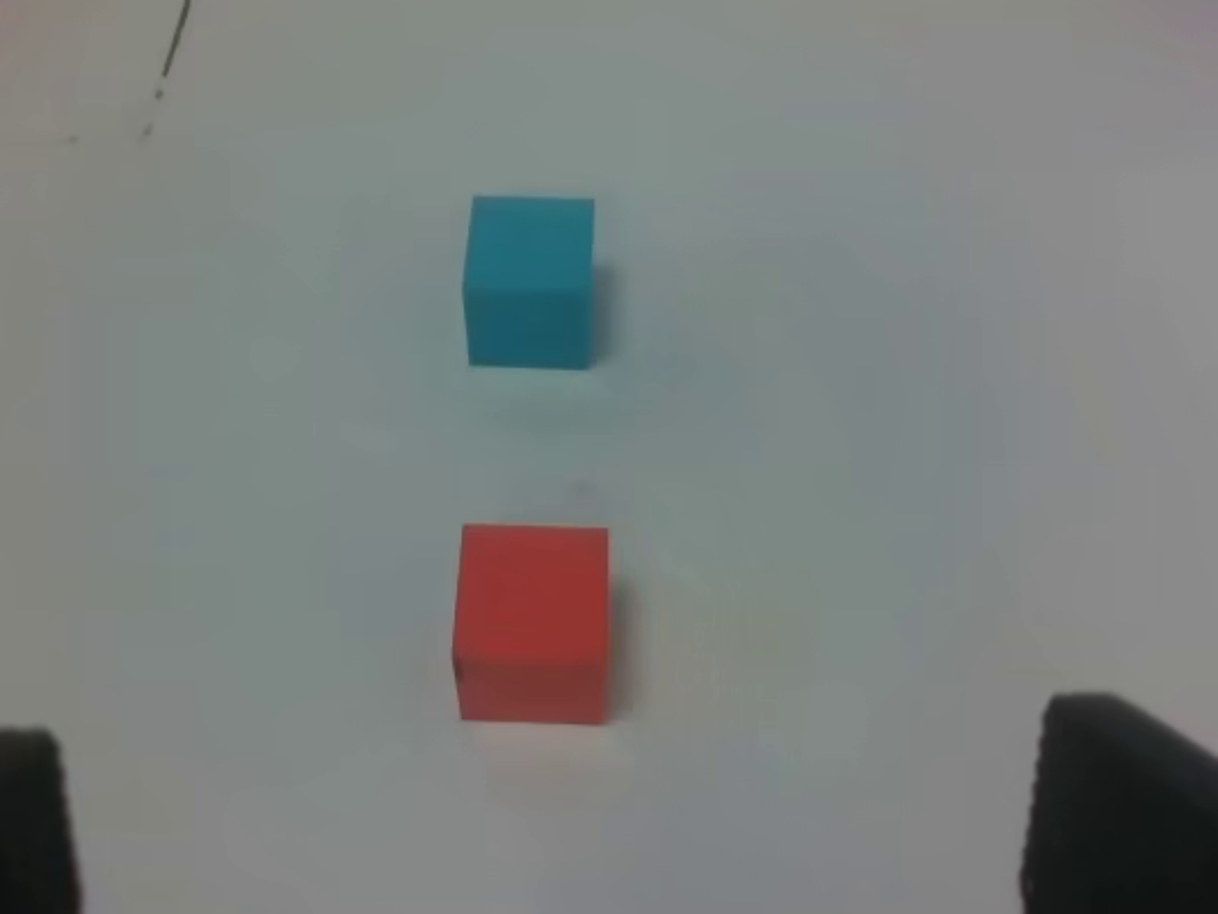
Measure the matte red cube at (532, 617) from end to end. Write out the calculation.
Physical size ≈ 5.3 cm
Edges: (532, 526), (532, 720)
Apparent size = 720 − 526 = 194 px
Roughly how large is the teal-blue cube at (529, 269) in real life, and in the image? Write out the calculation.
Physical size ≈ 5.5 cm
Edges: (529, 197), (529, 366)
Apparent size = 366 − 197 = 169 px
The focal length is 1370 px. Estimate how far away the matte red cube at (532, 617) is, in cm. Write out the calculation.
Depth = focal length × physical size / apparent size = 1370 × 5.3 / 194 = 37.4 cm
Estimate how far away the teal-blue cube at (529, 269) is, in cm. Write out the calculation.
Depth = focal length × physical size / apparent size = 1370 × 5.5 / 169 = 44.6 cm
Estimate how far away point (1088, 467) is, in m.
0.428
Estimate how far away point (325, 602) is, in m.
0.405
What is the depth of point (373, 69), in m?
0.560
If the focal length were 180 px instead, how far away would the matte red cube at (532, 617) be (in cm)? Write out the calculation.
Depth = focal length × physical size / apparent size = 180 × 5.3 / 194 = 4.9 cm
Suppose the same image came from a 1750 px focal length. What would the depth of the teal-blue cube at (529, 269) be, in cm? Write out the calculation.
Depth = focal length × physical size / apparent size = 1750 × 5.5 / 169 = 57.0 cm
